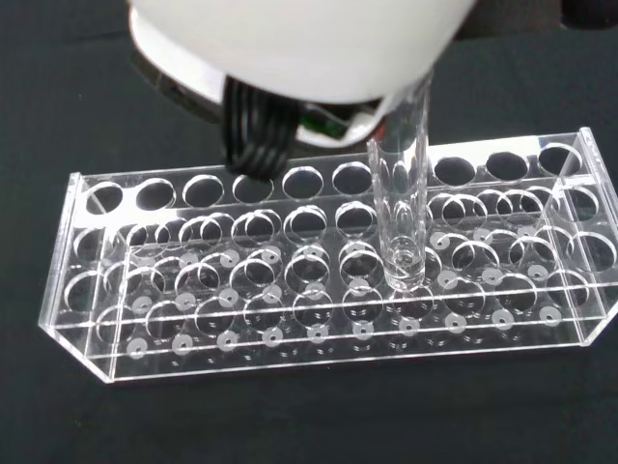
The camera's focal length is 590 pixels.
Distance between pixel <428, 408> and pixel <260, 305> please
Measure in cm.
9.7 cm
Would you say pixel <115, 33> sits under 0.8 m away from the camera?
Yep
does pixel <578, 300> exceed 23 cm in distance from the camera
Yep
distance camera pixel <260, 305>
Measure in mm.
303 mm
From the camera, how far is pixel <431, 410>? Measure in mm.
287 mm
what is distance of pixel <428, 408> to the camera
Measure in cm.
28.8 cm
